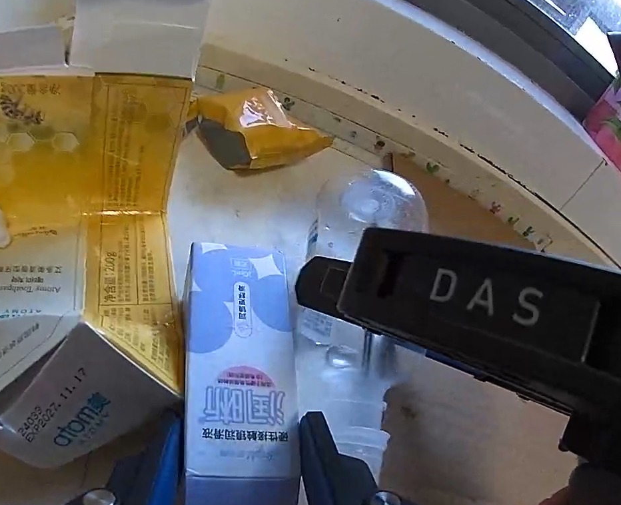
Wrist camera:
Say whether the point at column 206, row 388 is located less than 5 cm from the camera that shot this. No
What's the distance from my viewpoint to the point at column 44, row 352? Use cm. About 9.0 cm
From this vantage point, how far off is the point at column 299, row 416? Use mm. About 121 mm
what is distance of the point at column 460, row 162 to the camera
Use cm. About 31.2 cm
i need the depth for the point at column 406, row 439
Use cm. About 15.6 cm
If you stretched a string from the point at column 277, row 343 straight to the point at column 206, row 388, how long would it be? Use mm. About 28 mm
